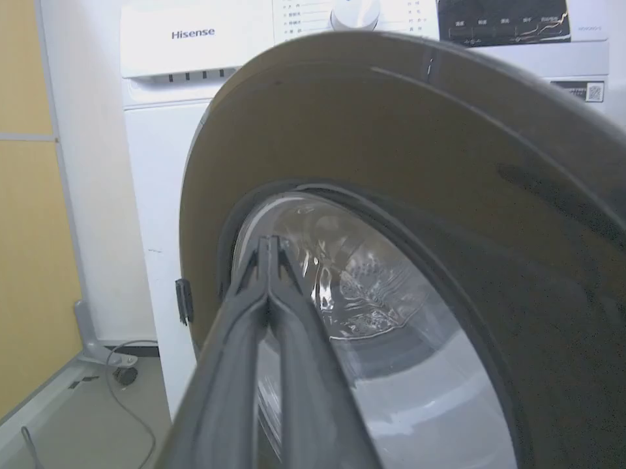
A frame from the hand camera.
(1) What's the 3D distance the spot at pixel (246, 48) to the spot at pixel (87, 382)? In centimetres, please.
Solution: About 111.1 centimetres, straight-line.
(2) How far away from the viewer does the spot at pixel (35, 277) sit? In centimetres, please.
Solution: Somewhere near 79.1 centimetres.
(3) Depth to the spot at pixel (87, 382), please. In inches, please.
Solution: Approximately 37.0 inches.
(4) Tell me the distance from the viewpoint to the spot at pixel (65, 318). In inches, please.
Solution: Its depth is about 35.1 inches.
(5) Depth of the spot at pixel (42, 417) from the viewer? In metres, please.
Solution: It's roughly 0.796 metres from the lens.
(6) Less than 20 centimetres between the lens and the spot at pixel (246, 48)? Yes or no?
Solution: no
